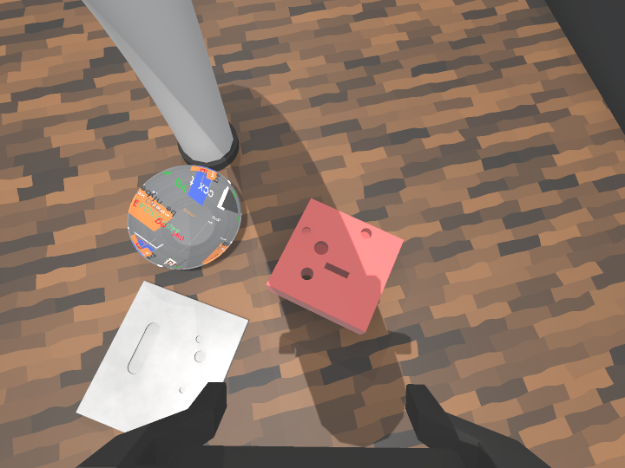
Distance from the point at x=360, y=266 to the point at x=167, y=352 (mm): 271 millimetres
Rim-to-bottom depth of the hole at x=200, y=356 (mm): 4 millimetres
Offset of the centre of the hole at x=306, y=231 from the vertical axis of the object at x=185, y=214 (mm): 165 millimetres
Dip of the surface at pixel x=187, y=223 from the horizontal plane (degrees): 0°
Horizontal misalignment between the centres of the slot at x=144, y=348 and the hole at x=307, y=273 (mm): 226 millimetres
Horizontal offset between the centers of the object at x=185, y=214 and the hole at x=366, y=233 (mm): 245 millimetres
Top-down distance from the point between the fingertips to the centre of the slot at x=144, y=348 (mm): 206 millimetres
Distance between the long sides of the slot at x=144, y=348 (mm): 19 millimetres
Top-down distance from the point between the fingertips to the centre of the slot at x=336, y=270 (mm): 132 millimetres
